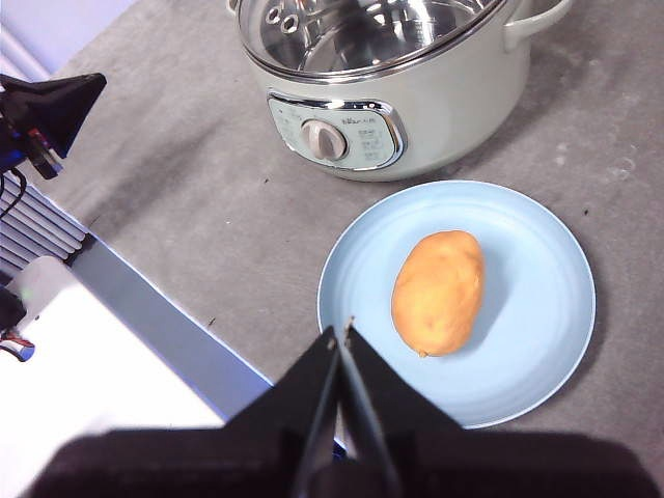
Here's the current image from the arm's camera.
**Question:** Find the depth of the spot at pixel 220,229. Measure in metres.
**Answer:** Its depth is about 0.478 metres.

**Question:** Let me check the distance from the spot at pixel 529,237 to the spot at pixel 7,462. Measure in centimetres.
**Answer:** Best guess: 49.4 centimetres.

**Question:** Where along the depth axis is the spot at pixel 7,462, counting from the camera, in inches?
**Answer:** It's about 16.4 inches away.

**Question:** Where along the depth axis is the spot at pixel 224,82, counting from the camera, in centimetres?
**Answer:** Roughly 59.9 centimetres.

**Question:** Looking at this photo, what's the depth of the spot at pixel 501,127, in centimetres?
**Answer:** Approximately 44.0 centimetres.

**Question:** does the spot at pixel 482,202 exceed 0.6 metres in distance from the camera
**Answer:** no

